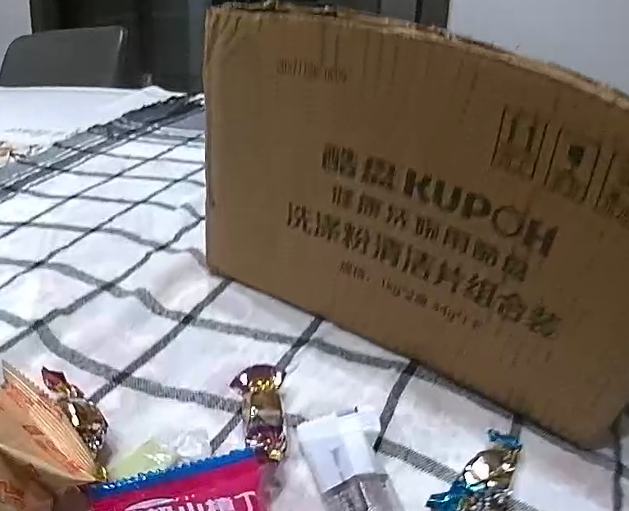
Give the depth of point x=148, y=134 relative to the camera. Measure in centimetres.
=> 53.6 centimetres.
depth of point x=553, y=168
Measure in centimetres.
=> Roughly 17.2 centimetres from the viewpoint.
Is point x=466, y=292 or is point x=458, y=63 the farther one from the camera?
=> point x=466, y=292
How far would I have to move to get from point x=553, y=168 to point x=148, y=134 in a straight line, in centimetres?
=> It comes to 46.1 centimetres.
